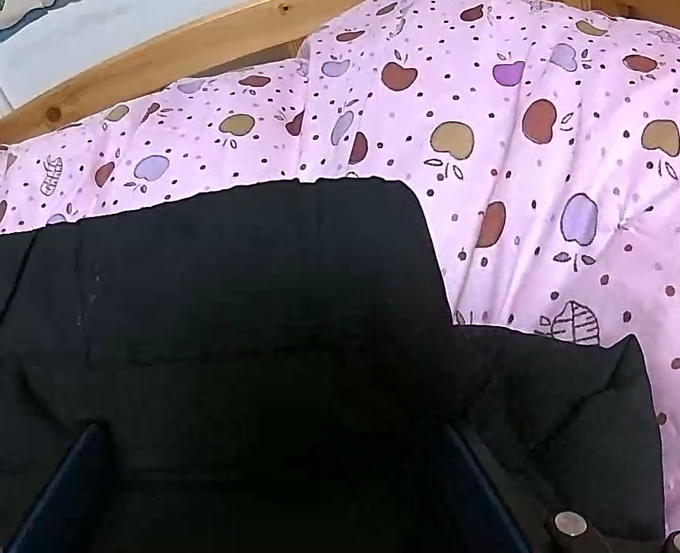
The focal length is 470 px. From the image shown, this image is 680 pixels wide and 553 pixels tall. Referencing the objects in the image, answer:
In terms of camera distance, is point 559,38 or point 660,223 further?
point 559,38

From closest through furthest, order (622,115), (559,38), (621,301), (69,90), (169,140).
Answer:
1. (621,301)
2. (622,115)
3. (559,38)
4. (169,140)
5. (69,90)

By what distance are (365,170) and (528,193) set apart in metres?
0.066

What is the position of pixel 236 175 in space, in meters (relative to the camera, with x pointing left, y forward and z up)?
(0.047, 0.212, 0.047)

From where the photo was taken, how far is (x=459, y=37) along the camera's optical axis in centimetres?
21.4

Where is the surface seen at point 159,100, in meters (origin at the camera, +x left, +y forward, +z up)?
(0.109, 0.265, 0.112)

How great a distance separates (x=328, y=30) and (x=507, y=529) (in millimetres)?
321

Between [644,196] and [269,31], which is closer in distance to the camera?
[644,196]

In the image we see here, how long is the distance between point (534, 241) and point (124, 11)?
0.520m

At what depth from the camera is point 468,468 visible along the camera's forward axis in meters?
0.093

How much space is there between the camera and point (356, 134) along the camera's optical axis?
0.198 metres

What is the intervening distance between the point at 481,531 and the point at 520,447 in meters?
0.032

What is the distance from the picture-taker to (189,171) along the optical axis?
8.59 inches

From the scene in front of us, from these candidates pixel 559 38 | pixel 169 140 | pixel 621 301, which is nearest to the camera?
pixel 621 301

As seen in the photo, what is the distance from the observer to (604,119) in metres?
0.149

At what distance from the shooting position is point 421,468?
0.112m

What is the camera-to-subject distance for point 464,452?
97 millimetres

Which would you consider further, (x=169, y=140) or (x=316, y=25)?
(x=316, y=25)

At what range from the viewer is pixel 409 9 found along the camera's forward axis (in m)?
0.259

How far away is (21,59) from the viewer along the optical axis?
44.1 cm

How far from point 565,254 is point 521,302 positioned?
0.066 ft

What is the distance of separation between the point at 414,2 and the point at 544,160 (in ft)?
0.593

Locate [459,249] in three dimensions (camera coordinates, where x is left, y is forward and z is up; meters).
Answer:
(-0.038, 0.147, 0.009)
